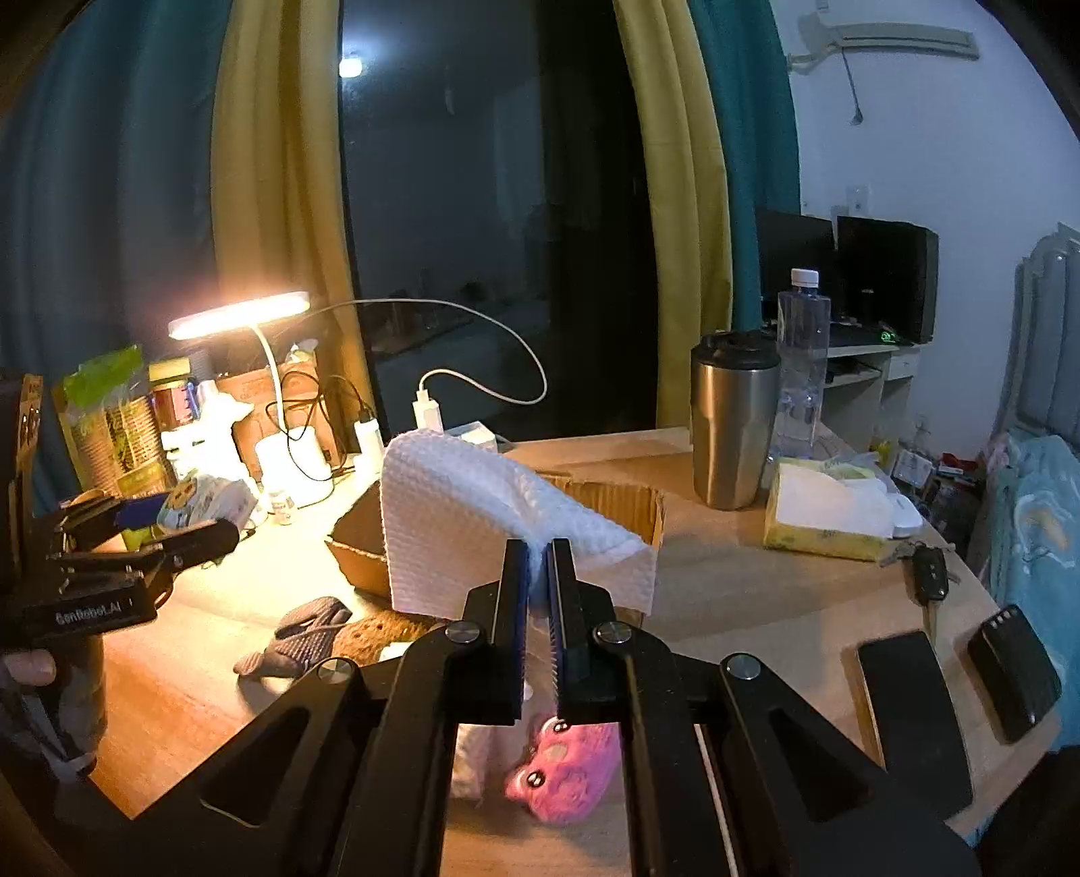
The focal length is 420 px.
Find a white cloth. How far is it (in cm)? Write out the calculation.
Location: (455, 500)
Edge pixels: (383, 526), (609, 520)
Apparent span = √((609 − 383)² + (526 − 520)²) = 226 px
True span ≈ 8.0 cm
Distance from the camera = focal length × true span / apparent span = 420 × 8.0 / 226 = 14.9 cm
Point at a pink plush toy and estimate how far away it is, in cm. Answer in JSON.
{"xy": [564, 780], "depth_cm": 15.9}
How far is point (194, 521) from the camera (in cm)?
15.4
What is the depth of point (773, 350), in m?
0.323
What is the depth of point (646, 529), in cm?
34.0
